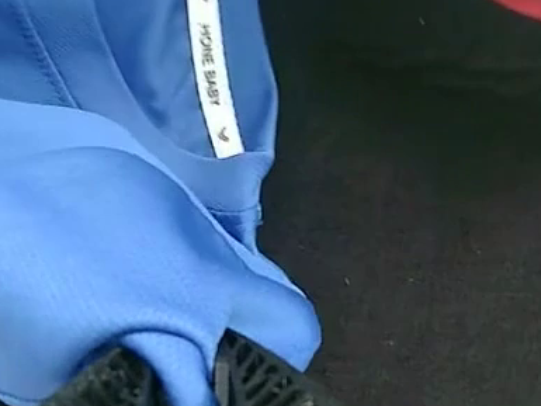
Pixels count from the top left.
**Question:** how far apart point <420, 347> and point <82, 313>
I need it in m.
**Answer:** 0.178 m

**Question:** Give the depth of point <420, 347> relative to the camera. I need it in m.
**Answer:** 0.261 m

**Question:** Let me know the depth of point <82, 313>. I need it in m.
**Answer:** 0.116 m

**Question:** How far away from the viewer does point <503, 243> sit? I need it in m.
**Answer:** 0.260 m

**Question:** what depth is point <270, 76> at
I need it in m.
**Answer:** 0.238 m

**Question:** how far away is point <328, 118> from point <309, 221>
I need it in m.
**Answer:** 0.040 m

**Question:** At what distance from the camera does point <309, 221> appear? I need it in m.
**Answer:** 0.251 m

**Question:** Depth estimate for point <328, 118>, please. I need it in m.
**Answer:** 0.247 m

